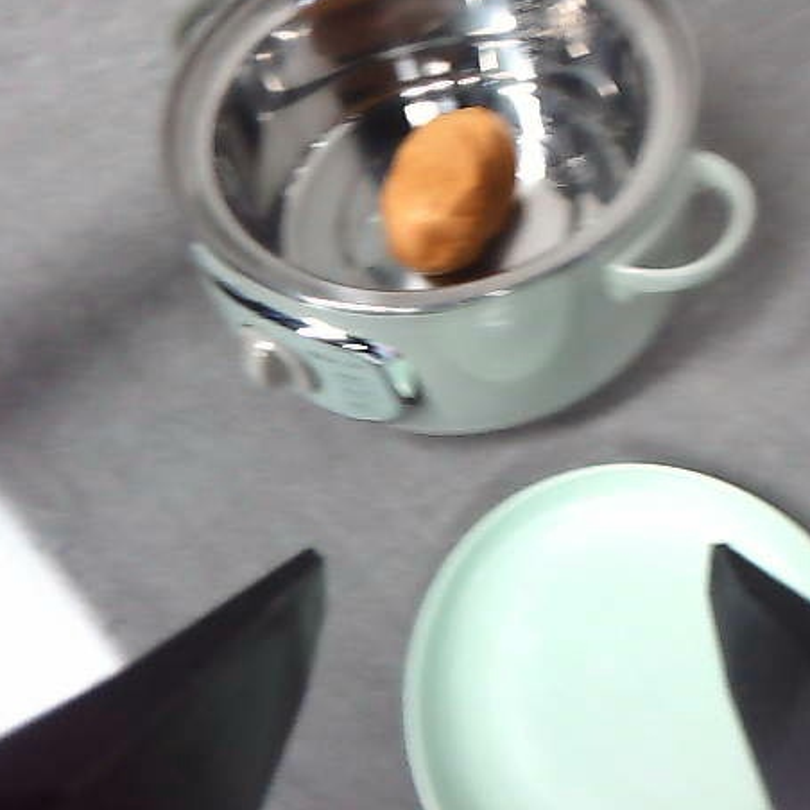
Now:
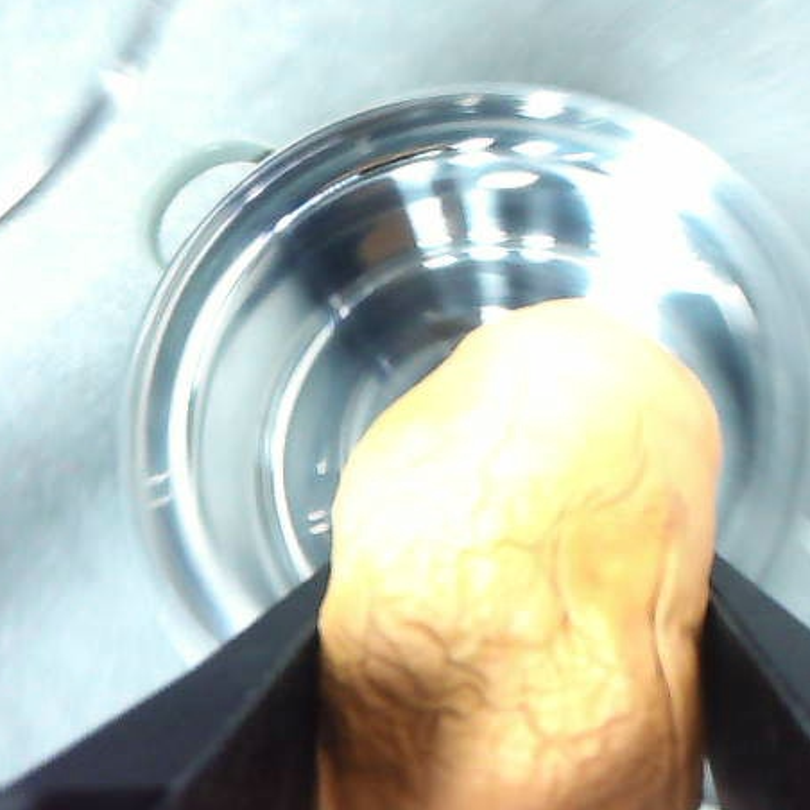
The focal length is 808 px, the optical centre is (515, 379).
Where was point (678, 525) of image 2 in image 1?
moved
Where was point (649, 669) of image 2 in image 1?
moved
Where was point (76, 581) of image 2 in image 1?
[135, 377]
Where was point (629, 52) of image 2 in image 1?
out of view
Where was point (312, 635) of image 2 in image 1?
on the gripper
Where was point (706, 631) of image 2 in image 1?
on the gripper
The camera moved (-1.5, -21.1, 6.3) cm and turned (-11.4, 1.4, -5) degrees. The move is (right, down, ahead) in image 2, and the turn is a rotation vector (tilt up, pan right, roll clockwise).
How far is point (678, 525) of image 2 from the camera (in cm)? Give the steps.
Match in image 1: it moved, so can't triangulate
Estimated depth ≈ 9.4 cm
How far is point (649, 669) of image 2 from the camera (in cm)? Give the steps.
Match in image 1: it moved, so can't triangulate
Estimated depth ≈ 8.4 cm
